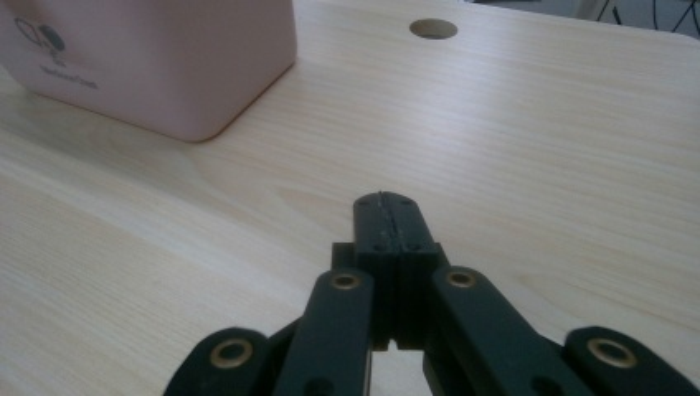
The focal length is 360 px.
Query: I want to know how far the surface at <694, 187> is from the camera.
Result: 224mm
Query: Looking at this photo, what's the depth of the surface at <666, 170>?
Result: 233mm
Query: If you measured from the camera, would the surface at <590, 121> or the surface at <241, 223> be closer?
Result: the surface at <241, 223>
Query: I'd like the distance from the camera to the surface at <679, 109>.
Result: 276mm
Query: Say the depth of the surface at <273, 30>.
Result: 278mm
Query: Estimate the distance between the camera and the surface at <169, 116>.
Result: 245mm
